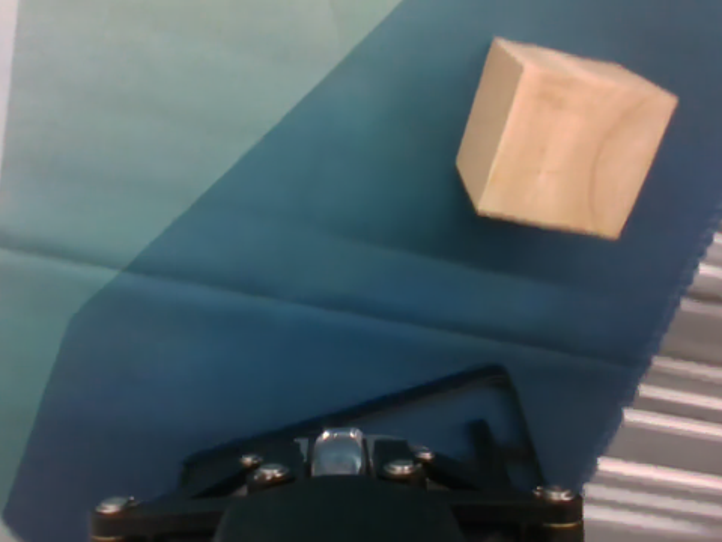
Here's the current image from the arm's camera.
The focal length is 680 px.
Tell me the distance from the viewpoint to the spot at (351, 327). I'd say 0.376 m.
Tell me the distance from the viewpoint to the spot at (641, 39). I'd say 0.308 m.
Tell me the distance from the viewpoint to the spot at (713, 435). I'd say 0.414 m.
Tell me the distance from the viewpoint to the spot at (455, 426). I'd say 0.405 m.
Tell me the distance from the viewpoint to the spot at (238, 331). I'd say 0.376 m.
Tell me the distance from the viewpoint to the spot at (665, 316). I'd say 0.375 m.
